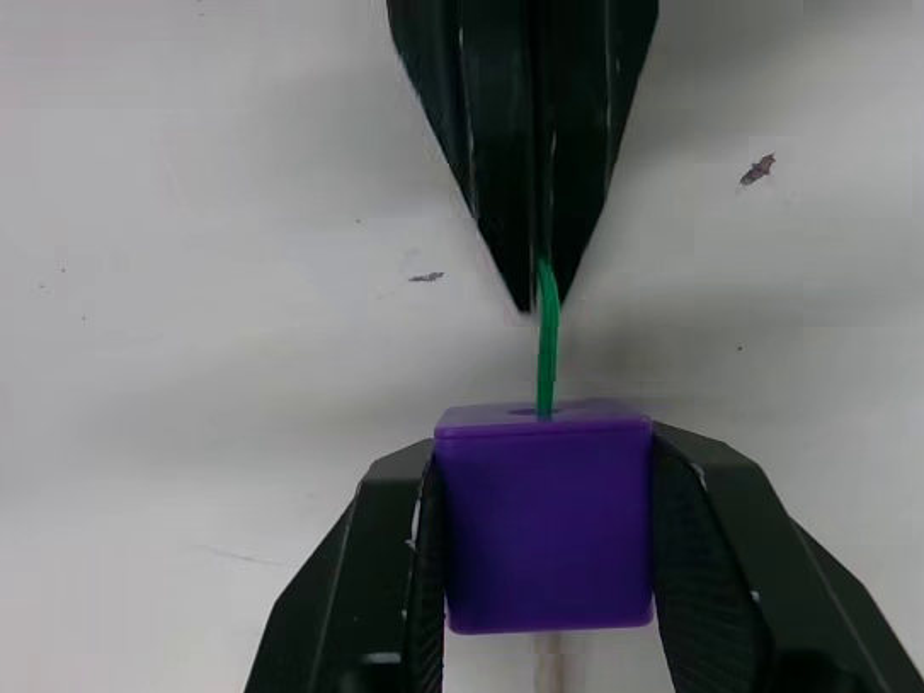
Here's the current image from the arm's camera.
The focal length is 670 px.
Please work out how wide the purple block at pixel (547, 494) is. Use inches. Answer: 1.0 inches
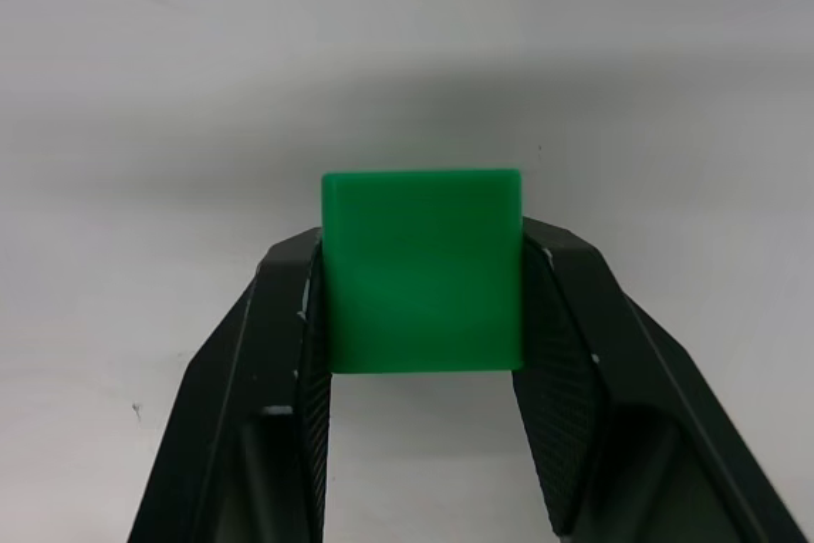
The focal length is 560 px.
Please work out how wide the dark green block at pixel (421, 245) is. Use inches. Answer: 1.1 inches
